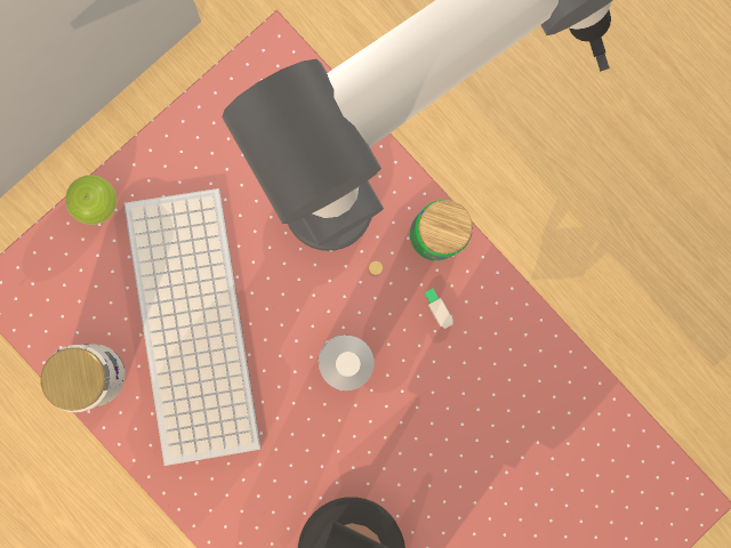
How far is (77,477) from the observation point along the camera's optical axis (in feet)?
6.831

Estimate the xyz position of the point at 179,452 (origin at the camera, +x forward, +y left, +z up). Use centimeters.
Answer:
(133.9, 24.7, -23.8)

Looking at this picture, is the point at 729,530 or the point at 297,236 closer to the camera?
the point at 297,236

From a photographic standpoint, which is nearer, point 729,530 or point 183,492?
point 183,492

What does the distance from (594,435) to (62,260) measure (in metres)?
0.767

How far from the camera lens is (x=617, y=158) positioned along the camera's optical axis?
7.174 ft

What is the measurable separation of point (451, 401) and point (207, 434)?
0.334 m

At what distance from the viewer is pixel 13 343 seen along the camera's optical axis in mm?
1352

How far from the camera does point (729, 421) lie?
7.105ft

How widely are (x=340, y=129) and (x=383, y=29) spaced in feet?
4.742

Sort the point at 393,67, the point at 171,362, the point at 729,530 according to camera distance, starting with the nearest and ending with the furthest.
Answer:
1. the point at 393,67
2. the point at 171,362
3. the point at 729,530

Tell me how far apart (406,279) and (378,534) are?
0.345m

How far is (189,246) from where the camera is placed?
1.356 metres

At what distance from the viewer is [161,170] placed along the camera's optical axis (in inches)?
54.23

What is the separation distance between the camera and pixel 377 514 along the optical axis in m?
1.331

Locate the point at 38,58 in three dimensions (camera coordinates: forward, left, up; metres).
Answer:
(1.690, 0.550, 0.362)

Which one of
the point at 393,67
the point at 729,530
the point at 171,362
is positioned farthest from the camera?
the point at 729,530

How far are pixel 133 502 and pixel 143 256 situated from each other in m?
0.906

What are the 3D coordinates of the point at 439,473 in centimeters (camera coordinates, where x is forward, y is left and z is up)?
(137.4, -10.1, -27.2)

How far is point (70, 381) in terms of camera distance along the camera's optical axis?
4.023 ft

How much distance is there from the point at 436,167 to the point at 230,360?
94.5cm

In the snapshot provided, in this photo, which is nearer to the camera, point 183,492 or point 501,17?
point 501,17

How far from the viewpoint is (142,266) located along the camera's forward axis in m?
1.351
